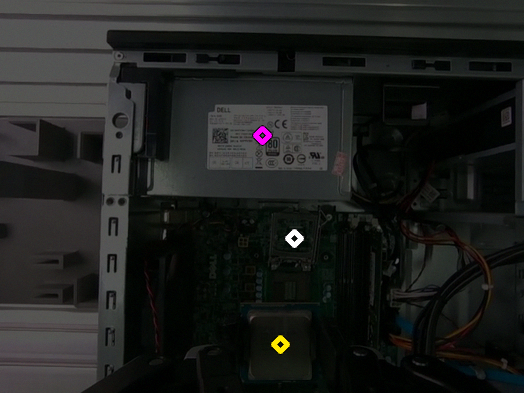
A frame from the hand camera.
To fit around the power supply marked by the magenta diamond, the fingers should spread 77 millimetres.
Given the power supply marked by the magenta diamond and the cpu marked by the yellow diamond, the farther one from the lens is the power supply.
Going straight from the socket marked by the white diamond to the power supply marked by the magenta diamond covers 165 millimetres.
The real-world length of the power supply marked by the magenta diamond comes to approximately 116 millimetres.
